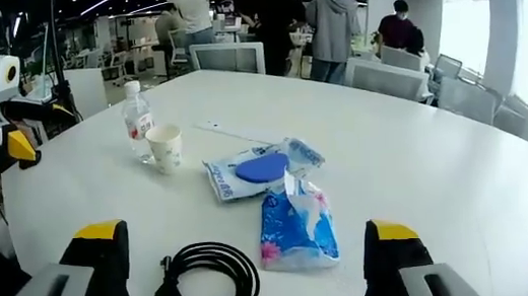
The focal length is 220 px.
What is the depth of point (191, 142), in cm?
52.9
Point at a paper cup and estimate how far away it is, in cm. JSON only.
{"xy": [163, 137], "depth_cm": 41.7}
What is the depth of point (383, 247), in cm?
6.6
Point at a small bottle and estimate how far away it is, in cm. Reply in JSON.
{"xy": [136, 112], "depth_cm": 40.0}
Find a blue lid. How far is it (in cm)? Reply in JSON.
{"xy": [267, 167], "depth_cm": 40.6}
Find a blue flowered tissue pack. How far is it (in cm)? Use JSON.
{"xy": [299, 238], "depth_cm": 23.7}
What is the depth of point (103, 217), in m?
0.306
